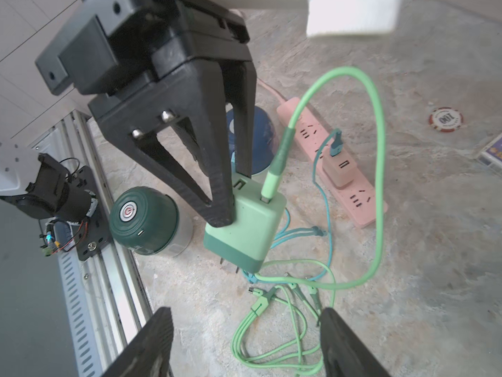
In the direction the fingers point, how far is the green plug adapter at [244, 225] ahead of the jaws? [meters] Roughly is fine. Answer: around 0.06 m
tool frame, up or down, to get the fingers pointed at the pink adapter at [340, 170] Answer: down
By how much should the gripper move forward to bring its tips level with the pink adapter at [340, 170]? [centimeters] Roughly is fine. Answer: around 21 cm
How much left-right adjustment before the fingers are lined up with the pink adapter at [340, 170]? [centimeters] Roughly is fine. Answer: right: 12 cm
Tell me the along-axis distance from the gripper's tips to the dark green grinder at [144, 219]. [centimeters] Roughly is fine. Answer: around 20 cm
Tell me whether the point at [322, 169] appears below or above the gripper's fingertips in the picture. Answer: above
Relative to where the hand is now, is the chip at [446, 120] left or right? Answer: right
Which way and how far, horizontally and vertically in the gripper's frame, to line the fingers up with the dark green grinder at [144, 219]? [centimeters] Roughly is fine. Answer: left: 13 cm, down: 9 cm
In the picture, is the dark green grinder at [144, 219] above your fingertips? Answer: yes
